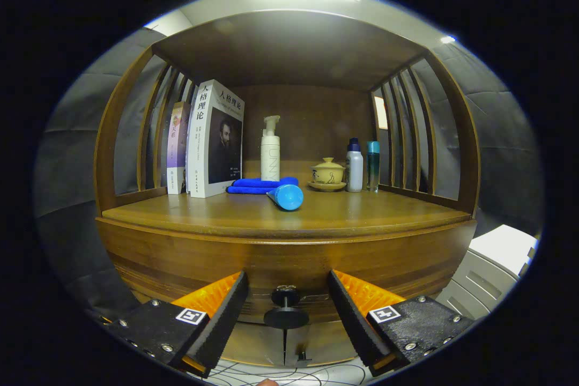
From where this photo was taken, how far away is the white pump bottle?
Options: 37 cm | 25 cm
37 cm

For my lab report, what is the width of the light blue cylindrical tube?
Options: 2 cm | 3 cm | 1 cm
3 cm

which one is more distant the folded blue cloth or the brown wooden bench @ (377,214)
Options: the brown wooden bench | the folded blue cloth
the folded blue cloth

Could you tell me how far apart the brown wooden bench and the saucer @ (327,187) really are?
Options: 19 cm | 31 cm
19 cm

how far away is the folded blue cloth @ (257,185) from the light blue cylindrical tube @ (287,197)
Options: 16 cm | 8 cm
16 cm

